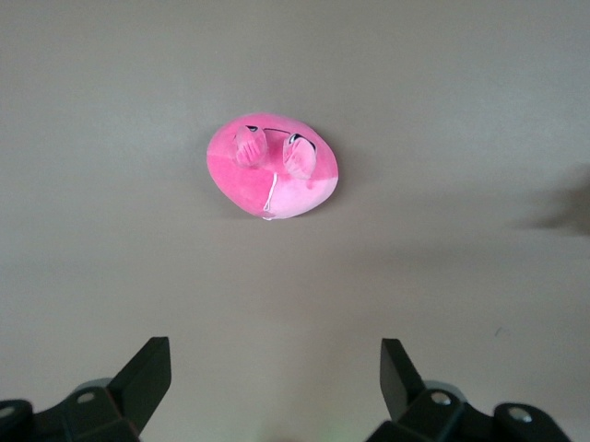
Q1. From where this photo was taken, how far away is the spot at (226,391)? (in centimetres) A rough figure will do. Digits only.
A1. 67

Q2. What's the camera depth reading for the spot at (465,337)? (in centimetres) A rough figure will do. Digits only.
A2. 63

Q3. Quick one: the spot at (122,66) or the spot at (180,404), which is farther out from the camera?
A3. spot at (180,404)

Q4. Tell me how far into the scene the spot at (370,192) sits, measured from the camera. (in centimetres) A rough figure will do. Digits only.
A4. 60

Q5. Estimate the true distance between the spot at (180,404) and the spot at (575,110). (in centimetres) A rough figure will do. Digits only.
A5. 86

